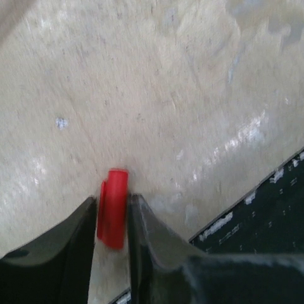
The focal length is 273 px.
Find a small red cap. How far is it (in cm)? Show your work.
Location: (113, 190)
Endpoints: (109, 248), (115, 168)
Size in pixels = √((115 − 109)² + (248 − 168)²) = 80 px
Actual size ≈ 4.3 cm
Distance = focal length × actual size / size in pixels = 273 × 4.3 / 80 = 14.7 cm
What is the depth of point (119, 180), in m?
0.144
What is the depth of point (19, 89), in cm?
14.5
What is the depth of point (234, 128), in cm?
15.3
